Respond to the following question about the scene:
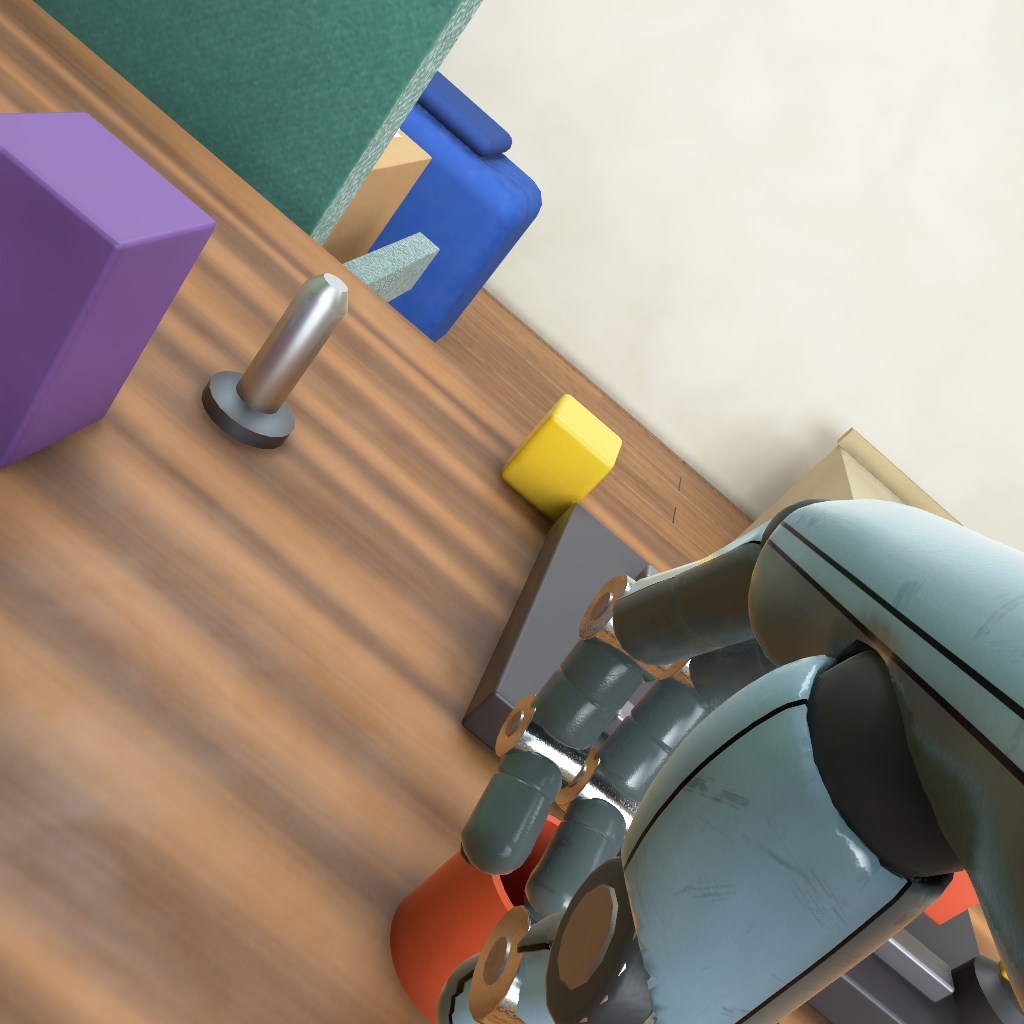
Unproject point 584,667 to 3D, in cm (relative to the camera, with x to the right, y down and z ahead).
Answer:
(1.5, 3.3, 20.1)

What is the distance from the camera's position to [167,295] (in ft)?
1.129

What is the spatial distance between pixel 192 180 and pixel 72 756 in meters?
0.425

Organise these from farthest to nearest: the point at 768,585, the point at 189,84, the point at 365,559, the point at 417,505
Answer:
the point at 189,84
the point at 417,505
the point at 365,559
the point at 768,585

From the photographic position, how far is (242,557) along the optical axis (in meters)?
0.377

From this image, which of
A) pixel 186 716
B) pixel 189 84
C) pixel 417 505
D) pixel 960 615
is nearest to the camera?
pixel 960 615

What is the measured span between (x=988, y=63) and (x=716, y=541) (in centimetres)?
155.6

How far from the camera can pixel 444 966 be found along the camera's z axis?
0.279 m

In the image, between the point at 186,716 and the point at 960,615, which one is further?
the point at 186,716

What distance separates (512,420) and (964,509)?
9.657ft

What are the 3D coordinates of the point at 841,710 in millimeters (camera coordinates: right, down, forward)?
(35, 21, 101)

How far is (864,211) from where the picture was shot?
287.9 cm

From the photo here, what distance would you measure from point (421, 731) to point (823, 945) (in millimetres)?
282

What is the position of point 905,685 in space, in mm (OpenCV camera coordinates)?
(40, 18, 96)

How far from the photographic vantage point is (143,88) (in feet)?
2.403

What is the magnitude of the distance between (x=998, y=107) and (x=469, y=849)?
311.4 centimetres

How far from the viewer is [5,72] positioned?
531 millimetres

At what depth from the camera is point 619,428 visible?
122.87 inches

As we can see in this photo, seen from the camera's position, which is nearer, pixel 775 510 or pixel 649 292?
pixel 775 510

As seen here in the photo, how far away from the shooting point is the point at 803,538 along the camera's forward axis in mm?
137

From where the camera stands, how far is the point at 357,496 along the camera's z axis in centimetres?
46.0

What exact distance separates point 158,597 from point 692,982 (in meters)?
0.270

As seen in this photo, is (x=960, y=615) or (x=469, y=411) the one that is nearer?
(x=960, y=615)
